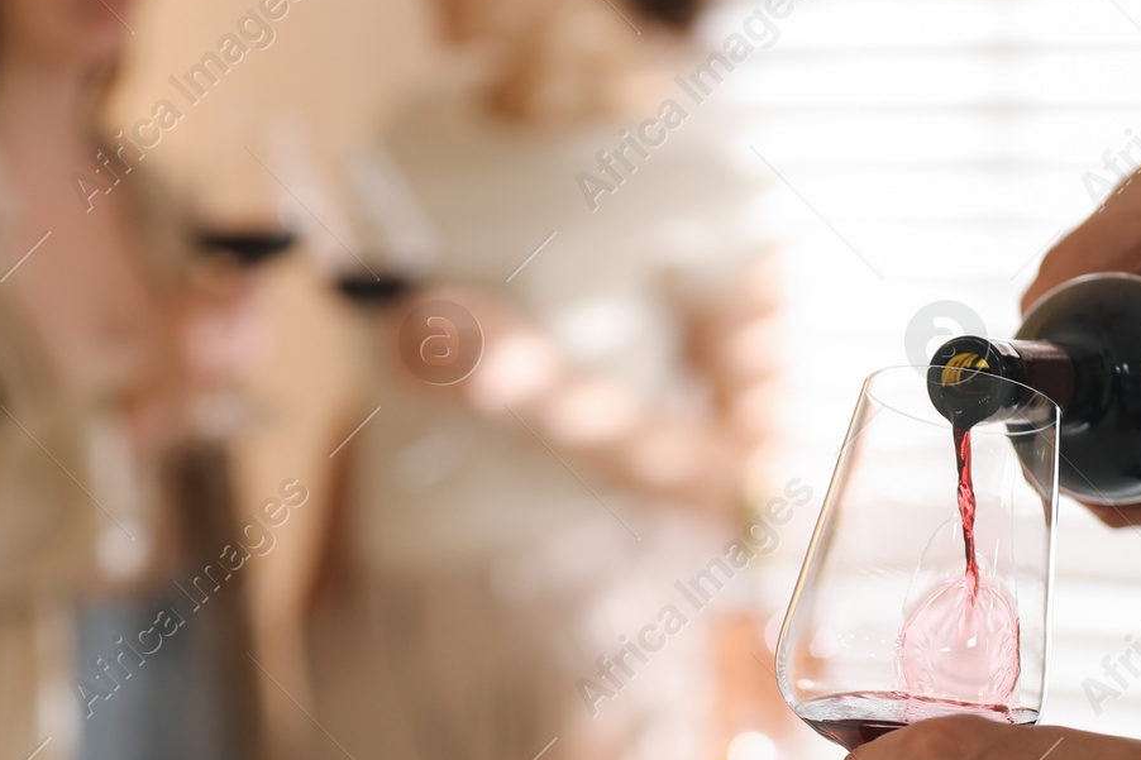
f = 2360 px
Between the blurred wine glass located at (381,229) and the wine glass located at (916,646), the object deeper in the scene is the blurred wine glass.
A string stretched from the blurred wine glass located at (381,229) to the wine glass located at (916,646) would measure 0.844 m.
